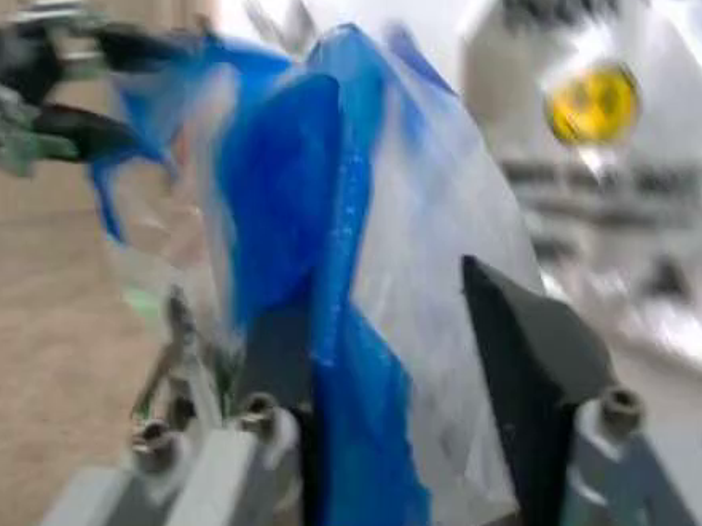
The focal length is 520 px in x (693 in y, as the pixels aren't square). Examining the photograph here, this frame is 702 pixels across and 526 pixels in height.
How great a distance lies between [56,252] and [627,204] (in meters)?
1.593

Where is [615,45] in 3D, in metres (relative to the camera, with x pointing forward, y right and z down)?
(0.506, 0.255, -0.157)

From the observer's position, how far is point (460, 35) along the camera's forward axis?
0.657 metres

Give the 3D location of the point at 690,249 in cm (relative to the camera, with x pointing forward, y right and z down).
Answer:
(45.0, 29.5, -0.9)

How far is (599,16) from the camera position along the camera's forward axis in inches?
20.75

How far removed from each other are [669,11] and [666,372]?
0.246 metres

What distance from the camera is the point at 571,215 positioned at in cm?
54.9

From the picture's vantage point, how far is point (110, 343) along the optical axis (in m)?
1.021

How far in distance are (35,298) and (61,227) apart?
70.6 cm

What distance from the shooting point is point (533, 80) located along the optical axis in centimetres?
58.2

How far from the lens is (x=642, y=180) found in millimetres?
476

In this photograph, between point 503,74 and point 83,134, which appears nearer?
point 83,134

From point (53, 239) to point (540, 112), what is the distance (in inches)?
64.56

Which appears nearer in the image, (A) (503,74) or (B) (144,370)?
(A) (503,74)

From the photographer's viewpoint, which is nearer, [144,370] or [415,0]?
[415,0]

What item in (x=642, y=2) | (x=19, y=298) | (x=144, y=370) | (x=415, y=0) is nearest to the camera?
(x=642, y=2)

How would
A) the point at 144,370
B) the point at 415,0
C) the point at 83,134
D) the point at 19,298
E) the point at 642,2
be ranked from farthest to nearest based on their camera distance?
the point at 19,298, the point at 144,370, the point at 415,0, the point at 642,2, the point at 83,134

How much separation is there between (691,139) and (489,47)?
0.713 ft

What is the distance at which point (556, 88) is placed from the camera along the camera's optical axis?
0.565 meters

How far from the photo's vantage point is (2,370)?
0.905 metres

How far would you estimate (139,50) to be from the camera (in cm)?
34.7

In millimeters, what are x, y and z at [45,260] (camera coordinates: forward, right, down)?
(1505, -898, -4)

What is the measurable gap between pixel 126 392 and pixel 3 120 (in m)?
0.612
